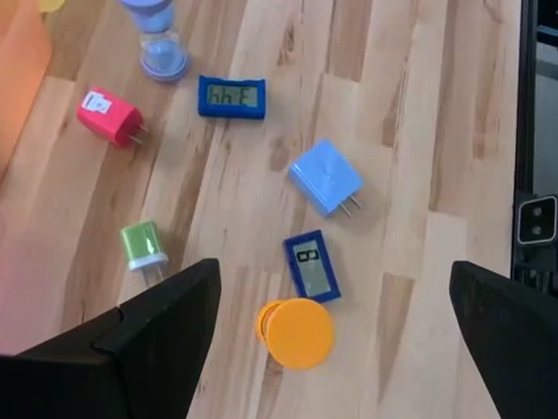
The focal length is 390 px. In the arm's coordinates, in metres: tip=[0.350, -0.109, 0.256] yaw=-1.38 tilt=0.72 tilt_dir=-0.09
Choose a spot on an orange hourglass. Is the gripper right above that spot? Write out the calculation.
Orange hourglass: at (295, 330)
Spot straight below the gripper: (265, 321)
Offset right in the image ≈ 0.018 m
Offset up in the image ≈ -0.006 m
Image right, in the arm's axes = (cos(yaw), sin(yaw)) = (cos(-1.38), sin(-1.38)) = (0.190, -0.982)
Image up, in the arm's axes = (-sin(yaw), cos(yaw)) = (0.982, 0.190)
Move = offset right × image right + offset up × image up = 0.018 × (0.190, -0.982) + (-0.006) × (0.982, 0.190) = (-0.002, -0.019) m
Target = tip + move = (0.350, -0.109) + (-0.002, -0.019) = (0.348, -0.128) m
Length of the move = √((-0.002)² + (-0.019)²) = 0.019 m
Lined up (within 0.02 m)? 0.019 < 0.02, so yes
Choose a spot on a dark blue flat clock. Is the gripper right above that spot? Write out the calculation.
Dark blue flat clock: at (312, 267)
Spot straight below the gripper: (265, 321)
Offset right in the image ≈ 0.051 m
Offset up in the image ≈ 0.051 m
Image right, in the arm's axes = (cos(yaw), sin(yaw)) = (cos(-1.38), sin(-1.38)) = (0.190, -0.982)
Image up, in the arm's axes = (-sin(yaw), cos(yaw)) = (0.982, 0.190)
Move = offset right × image right + offset up × image up = 0.051 × (0.190, -0.982) + 0.051 × (0.982, 0.190) = (0.060, -0.040) m
Target = tip + move = (0.350, -0.109) + (0.060, -0.040) = (0.410, -0.149) m
Length of the move = √(0.060² + (-0.040)²) = 0.072 m
Lined up (within 0.02 m)? 0.072 ≥ 0.02, so no
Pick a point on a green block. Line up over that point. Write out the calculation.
Green block: at (141, 245)
Spot straight below the gripper: (265, 321)
Offset right in the image ≈ -0.091 m
Offset up in the image ≈ 0.061 m
Image right, in the arm's axes = (cos(yaw), sin(yaw)) = (cos(-1.38), sin(-1.38)) = (0.190, -0.982)
Image up, in the arm's axes = (-sin(yaw), cos(yaw)) = (0.982, 0.190)
Move = offset right × image right + offset up × image up = -0.091 × (0.190, -0.982) + 0.061 × (0.982, 0.190) = (0.043, 0.101) m
Target = tip + move = (0.350, -0.109) + (0.043, 0.101) = (0.393, -0.008) m
Length of the move = √(0.043² + 0.101²) = 0.110 m
Already lined up (within 0.02 m)? 0.110 ≥ 0.02, so no
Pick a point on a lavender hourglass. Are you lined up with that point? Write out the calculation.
Lavender hourglass: at (158, 37)
Spot straight below the gripper: (265, 321)
Offset right in the image ≈ -0.091 m
Offset up in the image ≈ 0.223 m
Image right, in the arm's axes = (cos(yaw), sin(yaw)) = (cos(-1.38), sin(-1.38)) = (0.190, -0.982)
Image up, in the arm's axes = (-sin(yaw), cos(yaw)) = (0.982, 0.190)
Move = offset right × image right + offset up × image up = -0.091 × (0.190, -0.982) + 0.223 × (0.982, 0.190) = (0.202, 0.132) m
Target = tip + move = (0.350, -0.109) + (0.202, 0.132) = (0.552, 0.023) m
Length of the move = √(0.202² + 0.132²) = 0.241 m
Lined up (within 0.02 m)? 0.241 ≥ 0.02, so no
